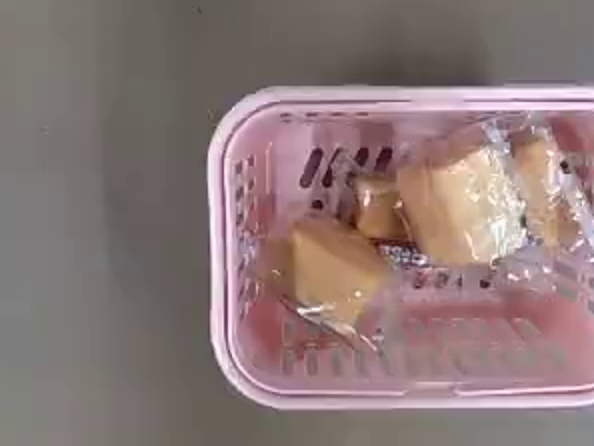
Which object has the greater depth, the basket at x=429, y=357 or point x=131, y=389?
Point x=131, y=389 is the farther one.

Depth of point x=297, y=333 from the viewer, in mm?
Roughly 569 mm from the viewpoint.

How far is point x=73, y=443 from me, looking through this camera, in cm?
Roughly 65.1 cm from the viewpoint.

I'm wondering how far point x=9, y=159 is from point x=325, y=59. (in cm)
I'd say 26.4 cm.

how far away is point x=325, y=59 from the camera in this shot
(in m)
That's 0.606 m.

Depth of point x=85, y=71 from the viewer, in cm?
It's 60.8 cm away.

